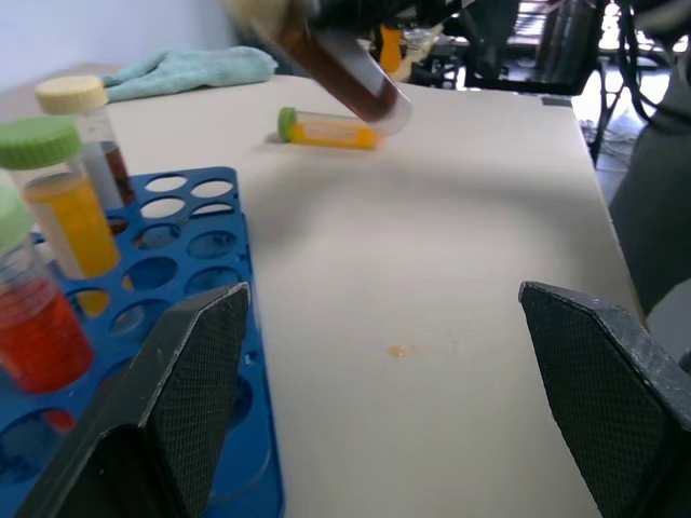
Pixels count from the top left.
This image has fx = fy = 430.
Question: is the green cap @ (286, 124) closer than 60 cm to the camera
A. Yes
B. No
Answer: A. Yes

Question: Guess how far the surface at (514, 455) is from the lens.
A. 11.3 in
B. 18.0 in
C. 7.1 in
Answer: C. 7.1 in

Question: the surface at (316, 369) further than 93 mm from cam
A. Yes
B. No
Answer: A. Yes

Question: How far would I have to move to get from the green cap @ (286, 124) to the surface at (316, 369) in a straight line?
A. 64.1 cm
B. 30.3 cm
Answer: B. 30.3 cm

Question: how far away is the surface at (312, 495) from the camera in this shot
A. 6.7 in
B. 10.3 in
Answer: A. 6.7 in

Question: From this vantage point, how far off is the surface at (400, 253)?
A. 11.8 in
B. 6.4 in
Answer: A. 11.8 in

